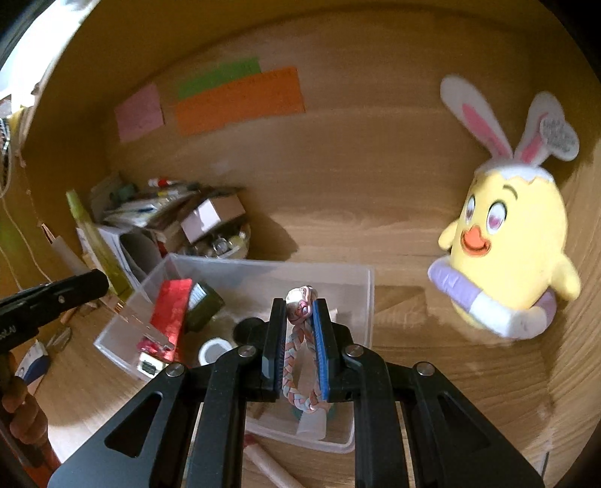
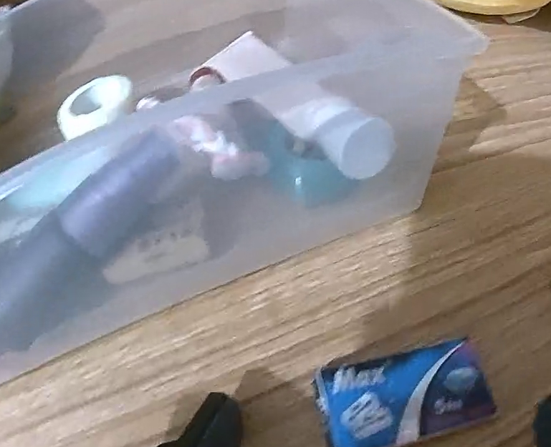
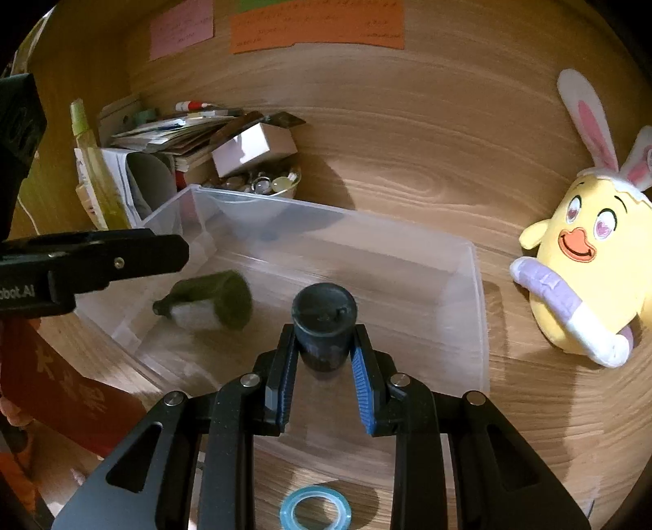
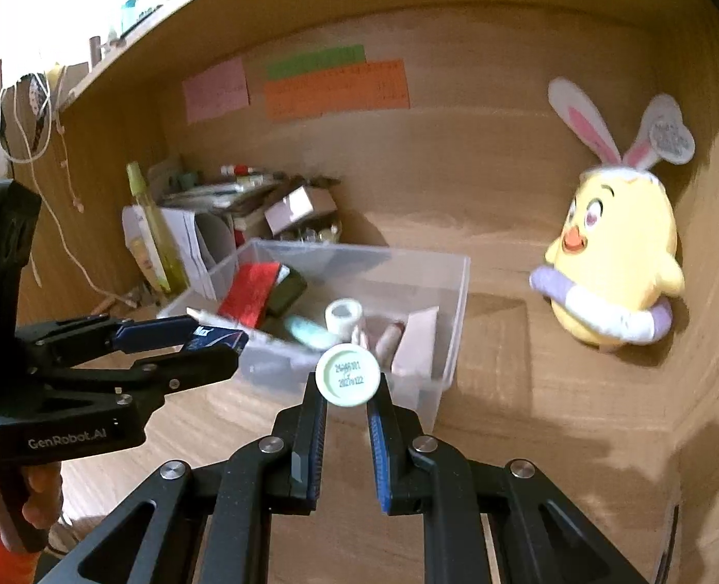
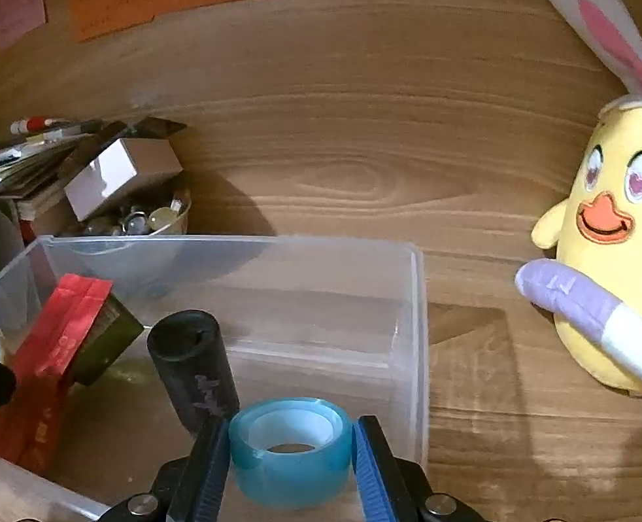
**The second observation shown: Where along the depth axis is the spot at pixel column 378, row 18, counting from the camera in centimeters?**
14.9 centimeters

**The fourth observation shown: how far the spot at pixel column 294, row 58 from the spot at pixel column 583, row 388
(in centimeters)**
51.0 centimeters

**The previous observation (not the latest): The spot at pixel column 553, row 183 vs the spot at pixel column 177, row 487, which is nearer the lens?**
the spot at pixel column 177, row 487

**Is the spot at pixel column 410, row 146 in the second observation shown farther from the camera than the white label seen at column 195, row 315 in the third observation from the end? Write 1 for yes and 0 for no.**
0

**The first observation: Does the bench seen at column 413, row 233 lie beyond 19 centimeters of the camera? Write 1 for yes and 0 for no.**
1

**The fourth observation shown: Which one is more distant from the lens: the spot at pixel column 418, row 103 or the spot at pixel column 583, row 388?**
the spot at pixel column 418, row 103

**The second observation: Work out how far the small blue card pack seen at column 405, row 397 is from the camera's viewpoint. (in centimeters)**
11.1 centimeters

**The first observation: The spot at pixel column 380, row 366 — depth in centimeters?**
6.9 centimeters

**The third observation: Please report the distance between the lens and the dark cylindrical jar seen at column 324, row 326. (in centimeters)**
9.5 centimeters

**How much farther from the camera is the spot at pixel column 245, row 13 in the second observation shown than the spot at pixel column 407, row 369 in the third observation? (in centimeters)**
6.4 centimeters

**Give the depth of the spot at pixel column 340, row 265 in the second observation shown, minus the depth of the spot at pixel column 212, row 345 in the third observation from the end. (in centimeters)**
-3.1 centimeters

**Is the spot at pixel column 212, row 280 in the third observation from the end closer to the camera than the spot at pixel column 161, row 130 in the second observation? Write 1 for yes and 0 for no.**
0

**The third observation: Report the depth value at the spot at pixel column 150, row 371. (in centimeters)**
15.8 centimeters

